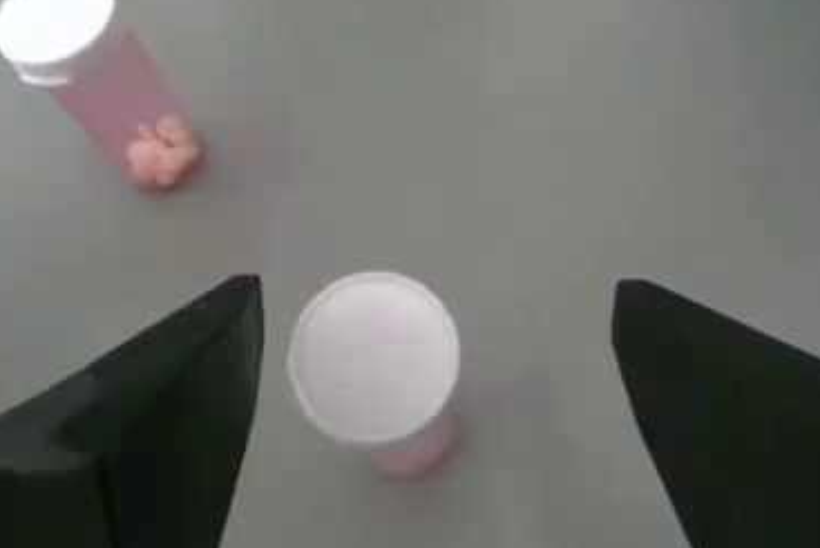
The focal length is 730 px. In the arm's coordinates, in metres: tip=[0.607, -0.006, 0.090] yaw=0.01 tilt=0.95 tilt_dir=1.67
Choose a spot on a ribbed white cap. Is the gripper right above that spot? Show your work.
Ribbed white cap: at (54, 10)
Where the gripper would land: (444, 307)
Offset right in the picture ≈ -0.074 m
Offset up in the picture ≈ 0.064 m
Picture right, in the arm's axes = (cos(yaw), sin(yaw)) = (cos(0.01), sin(0.01)) = (1.000, 0.010)
Picture up, in the arm's axes = (-sin(yaw), cos(yaw)) = (-0.010, 1.000)
Move = offset right × picture right + offset up × picture up = -0.074 × (1.000, 0.010) + 0.064 × (-0.010, 1.000) = (-0.075, 0.063) m
Goal = tip + move = (0.607, -0.006) + (-0.075, 0.063) = (0.532, 0.057) m
Distance to move = √((-0.075)² + 0.063²) = 0.098 m
Lined up (within 0.02 m)? 0.098 ≥ 0.02, so no
